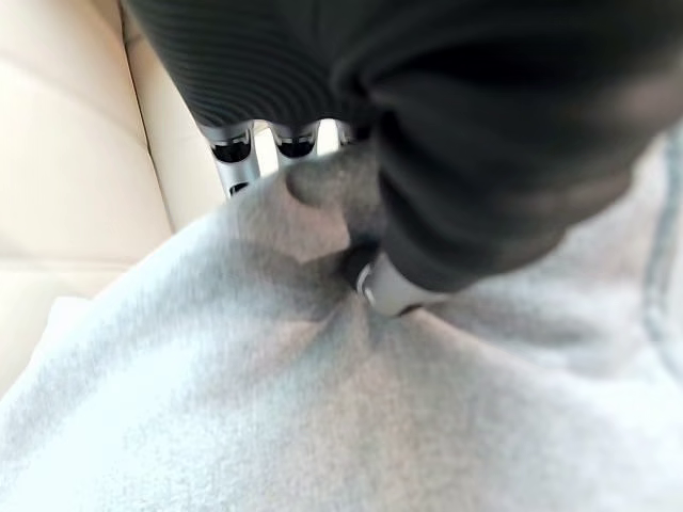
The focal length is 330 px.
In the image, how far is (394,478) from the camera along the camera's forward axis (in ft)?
0.352

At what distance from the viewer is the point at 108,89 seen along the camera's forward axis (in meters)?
0.409

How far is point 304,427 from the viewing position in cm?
10.6

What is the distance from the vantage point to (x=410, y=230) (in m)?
0.071

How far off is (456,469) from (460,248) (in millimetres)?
82

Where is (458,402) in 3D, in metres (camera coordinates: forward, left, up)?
(0.118, -0.038, -0.044)

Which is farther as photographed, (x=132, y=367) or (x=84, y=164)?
(x=84, y=164)

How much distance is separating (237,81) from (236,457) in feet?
0.325

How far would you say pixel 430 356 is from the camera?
120 mm

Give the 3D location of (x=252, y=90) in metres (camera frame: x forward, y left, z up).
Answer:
(0.079, 0.023, 0.044)

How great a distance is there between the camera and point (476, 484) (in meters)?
0.107

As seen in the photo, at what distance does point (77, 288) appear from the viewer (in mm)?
327

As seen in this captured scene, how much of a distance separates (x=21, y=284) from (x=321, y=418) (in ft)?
1.064

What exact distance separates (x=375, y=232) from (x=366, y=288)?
2.0 centimetres

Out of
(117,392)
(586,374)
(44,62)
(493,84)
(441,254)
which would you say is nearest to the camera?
(493,84)

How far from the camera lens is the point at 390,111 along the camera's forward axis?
6.1 cm

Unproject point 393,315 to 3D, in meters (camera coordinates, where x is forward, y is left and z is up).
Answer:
(0.118, -0.016, -0.014)

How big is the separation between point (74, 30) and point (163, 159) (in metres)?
0.159

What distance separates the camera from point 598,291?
12.8 cm

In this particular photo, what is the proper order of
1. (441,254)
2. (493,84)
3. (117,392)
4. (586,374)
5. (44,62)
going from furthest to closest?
(44,62) → (586,374) → (117,392) → (441,254) → (493,84)

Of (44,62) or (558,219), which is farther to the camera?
(44,62)

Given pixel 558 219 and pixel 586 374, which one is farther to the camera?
pixel 586 374

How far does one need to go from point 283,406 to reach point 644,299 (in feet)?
0.447
